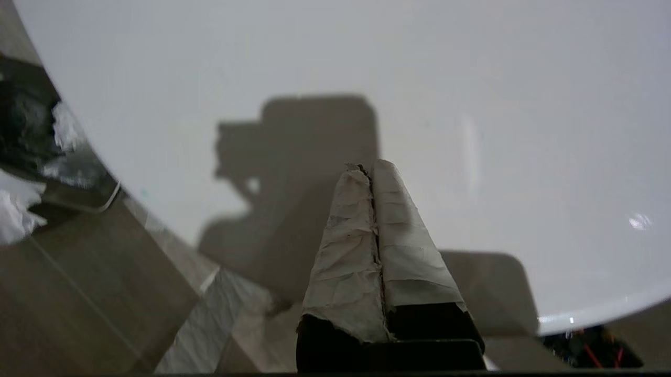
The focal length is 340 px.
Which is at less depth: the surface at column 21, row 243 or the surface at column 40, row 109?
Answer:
the surface at column 21, row 243
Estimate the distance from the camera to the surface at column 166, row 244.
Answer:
about 80.4 cm
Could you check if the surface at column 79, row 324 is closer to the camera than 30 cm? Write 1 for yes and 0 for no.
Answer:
0
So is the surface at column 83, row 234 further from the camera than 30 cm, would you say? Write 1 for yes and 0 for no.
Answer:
1
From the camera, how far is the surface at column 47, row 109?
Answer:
about 59.0 cm
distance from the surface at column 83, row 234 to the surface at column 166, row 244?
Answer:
about 20.1 cm
